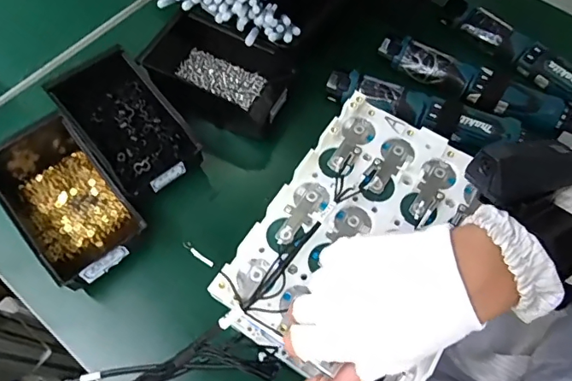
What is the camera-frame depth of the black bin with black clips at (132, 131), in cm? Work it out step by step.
Opposite edges: (82, 64), (171, 182)
Real size across the line of sight ≈ 17.7 cm
Size in pixels = sqrt((171 - 82)^2 + (182 - 64)^2) = 148 px
Focal length ≈ 480 px
Depth = focal length * real size / size in pixels = 480 * 17.7 / 148 = 57.4 cm
